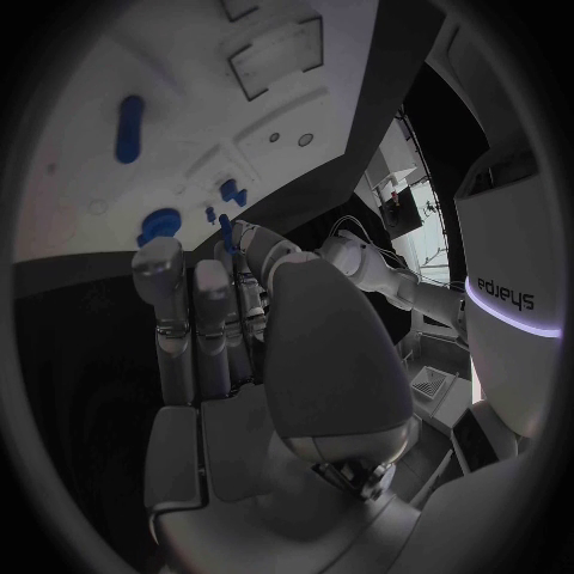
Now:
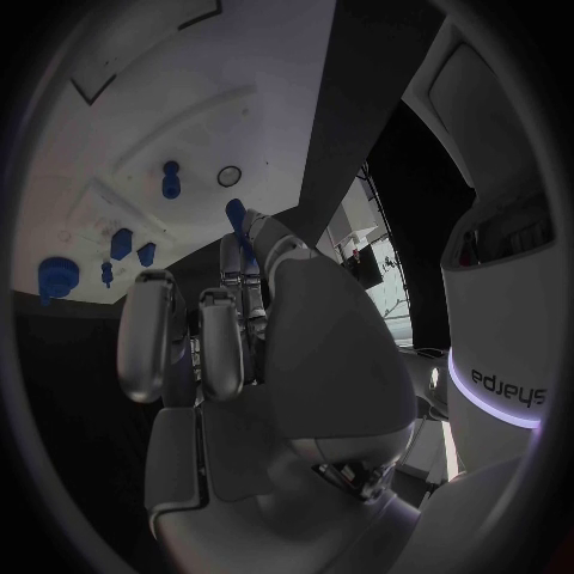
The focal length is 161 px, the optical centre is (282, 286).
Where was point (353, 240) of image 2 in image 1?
[391, 183]
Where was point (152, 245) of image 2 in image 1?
[245, 191]
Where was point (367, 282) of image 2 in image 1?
[406, 226]
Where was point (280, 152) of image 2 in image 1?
[336, 122]
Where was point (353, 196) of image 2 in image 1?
[390, 136]
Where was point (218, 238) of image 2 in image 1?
[287, 183]
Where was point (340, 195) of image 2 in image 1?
[376, 142]
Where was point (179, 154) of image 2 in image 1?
[281, 129]
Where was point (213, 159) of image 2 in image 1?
[298, 130]
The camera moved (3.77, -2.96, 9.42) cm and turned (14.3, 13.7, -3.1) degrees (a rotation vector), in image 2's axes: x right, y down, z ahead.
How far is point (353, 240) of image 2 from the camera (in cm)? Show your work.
In image 1: (391, 183)
Lens distortion: too large to triangulate
Depth ≈ 157.7 cm
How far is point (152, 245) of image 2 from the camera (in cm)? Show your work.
In image 1: (245, 191)
Lens distortion: too large to triangulate
Depth ≈ 14.7 cm
